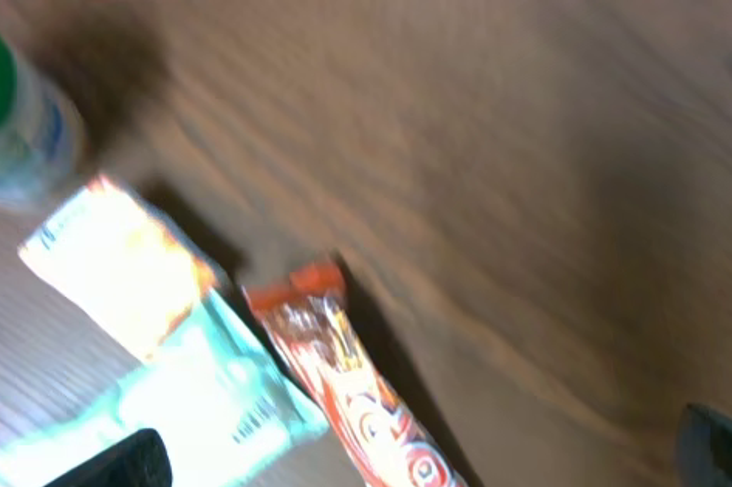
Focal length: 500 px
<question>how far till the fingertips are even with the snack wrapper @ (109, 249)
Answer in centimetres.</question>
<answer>14.0 centimetres</answer>
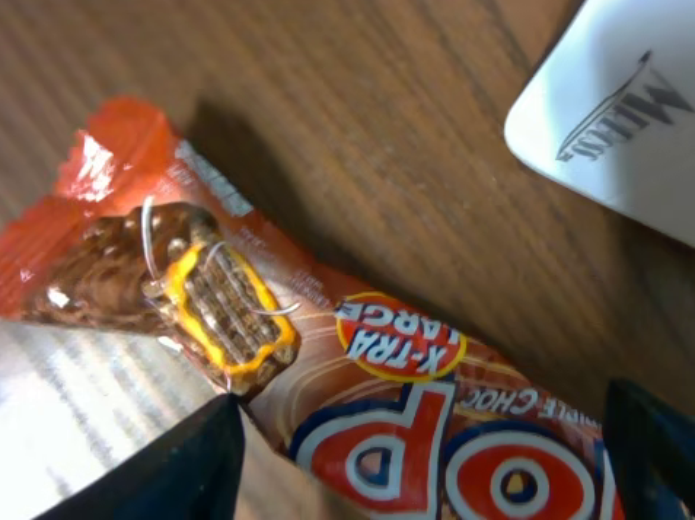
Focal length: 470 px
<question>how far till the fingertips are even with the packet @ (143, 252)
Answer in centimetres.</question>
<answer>0.7 centimetres</answer>
